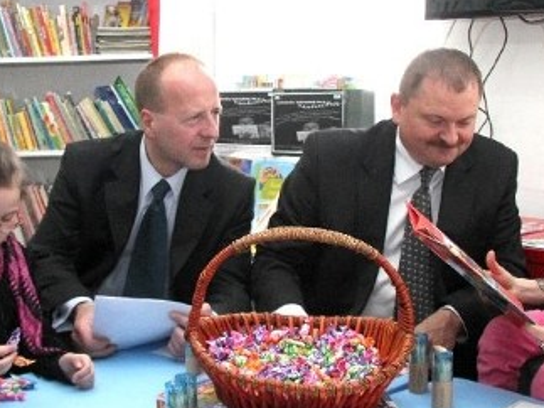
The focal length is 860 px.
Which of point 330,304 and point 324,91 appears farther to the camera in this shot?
point 324,91

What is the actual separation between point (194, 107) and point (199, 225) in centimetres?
32

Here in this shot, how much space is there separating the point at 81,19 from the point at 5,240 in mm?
2367

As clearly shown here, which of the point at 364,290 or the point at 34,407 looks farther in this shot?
the point at 364,290

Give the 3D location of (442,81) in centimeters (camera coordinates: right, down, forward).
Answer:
(43, -31, 221)

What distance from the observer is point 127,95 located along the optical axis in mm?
4210

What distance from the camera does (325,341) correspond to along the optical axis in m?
1.46

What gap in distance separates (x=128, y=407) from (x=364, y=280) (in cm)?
97

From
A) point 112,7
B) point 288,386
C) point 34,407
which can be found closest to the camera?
point 288,386

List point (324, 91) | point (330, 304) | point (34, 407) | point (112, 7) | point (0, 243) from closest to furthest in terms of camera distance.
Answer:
point (34, 407) → point (0, 243) → point (330, 304) → point (324, 91) → point (112, 7)

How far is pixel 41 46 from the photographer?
4156 millimetres

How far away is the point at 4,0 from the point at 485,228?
9.31ft

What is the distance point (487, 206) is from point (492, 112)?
1053mm

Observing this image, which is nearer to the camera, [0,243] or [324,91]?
[0,243]

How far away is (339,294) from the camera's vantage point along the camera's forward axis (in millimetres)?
2364

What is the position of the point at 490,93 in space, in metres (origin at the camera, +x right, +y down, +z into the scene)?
(0.81, -0.41, 3.26)

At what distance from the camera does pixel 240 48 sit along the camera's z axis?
453 centimetres

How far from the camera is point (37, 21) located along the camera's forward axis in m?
4.14

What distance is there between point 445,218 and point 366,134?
13.7 inches

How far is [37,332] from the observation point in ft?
6.43

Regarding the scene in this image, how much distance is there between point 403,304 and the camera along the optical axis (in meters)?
1.38

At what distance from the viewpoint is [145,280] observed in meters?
2.35

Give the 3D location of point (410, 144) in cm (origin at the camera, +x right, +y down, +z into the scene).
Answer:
(37, -16, 233)
